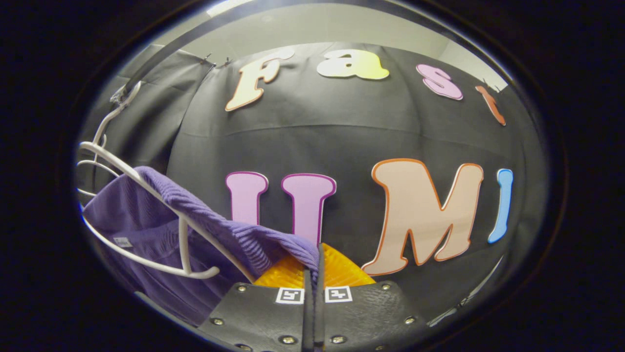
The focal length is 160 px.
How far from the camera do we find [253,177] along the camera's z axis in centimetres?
38.5

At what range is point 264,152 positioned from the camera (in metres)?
0.395

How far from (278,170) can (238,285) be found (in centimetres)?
33.1

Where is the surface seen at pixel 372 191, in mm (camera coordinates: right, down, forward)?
(129, 38, 317)

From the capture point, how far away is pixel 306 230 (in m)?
0.341

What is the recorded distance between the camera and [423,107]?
0.324 m

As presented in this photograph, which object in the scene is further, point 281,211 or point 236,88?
point 236,88

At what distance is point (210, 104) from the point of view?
1.619 feet

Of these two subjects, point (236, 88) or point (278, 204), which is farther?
point (236, 88)

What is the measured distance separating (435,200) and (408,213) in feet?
0.252

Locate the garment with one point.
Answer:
(146,220)

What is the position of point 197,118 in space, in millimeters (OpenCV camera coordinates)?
(-476, -276, 479)

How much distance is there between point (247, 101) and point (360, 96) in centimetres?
37.5

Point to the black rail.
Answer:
(161,53)

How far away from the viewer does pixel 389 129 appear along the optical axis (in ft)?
1.073

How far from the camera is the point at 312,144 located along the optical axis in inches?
14.43

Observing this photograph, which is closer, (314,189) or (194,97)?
(314,189)

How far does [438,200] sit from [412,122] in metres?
0.226

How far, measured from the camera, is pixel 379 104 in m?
0.349
